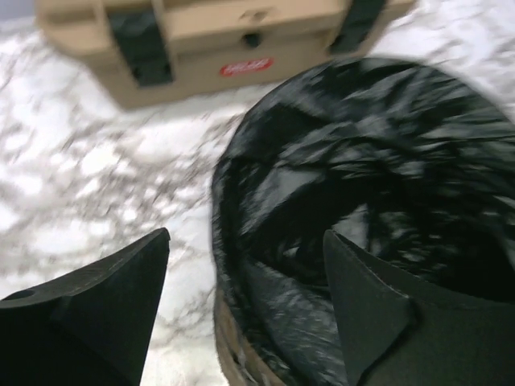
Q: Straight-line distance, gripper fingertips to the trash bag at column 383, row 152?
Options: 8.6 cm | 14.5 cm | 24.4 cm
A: 14.5 cm
